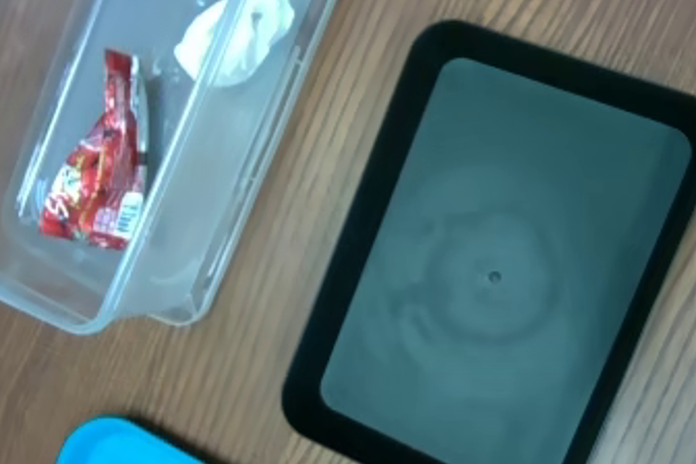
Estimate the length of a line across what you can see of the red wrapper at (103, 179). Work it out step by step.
True size ≈ 11.2 cm
Endpoints: (79, 240), (140, 88)
Size in pixels = √((140 − 79)² + (240 − 88)²) = 164 px
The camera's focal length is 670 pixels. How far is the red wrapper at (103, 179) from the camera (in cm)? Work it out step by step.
Distance = focal length × true size ÷ size in pixels = 670 × 11.2 ÷ 164 = 45.8 cm
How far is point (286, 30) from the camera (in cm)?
44.4
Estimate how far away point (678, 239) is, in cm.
40.1
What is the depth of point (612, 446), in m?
0.42
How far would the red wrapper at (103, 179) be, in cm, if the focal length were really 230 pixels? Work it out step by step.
Distance = focal length × true size ÷ size in pixels = 230 × 11.2 ÷ 164 = 15.7 cm
